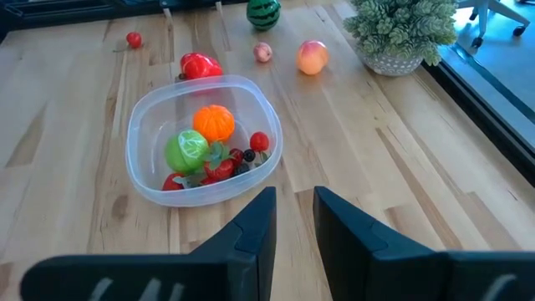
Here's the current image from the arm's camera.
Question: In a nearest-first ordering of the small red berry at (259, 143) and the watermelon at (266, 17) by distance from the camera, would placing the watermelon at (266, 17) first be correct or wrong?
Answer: wrong

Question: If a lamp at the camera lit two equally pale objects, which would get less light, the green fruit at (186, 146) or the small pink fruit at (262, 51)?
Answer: the small pink fruit

